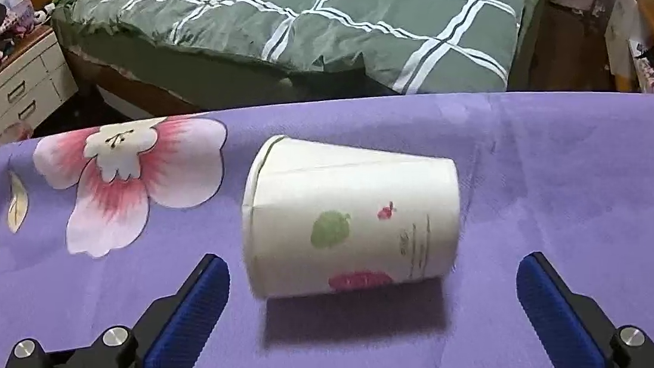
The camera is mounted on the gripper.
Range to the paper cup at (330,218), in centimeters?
It's 13.8 cm away.

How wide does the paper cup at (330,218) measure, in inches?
My estimate is 3.3 in.

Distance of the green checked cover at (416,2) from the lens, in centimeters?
Depth: 78.7 cm.

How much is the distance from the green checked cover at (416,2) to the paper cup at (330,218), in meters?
Looks like 0.766 m.

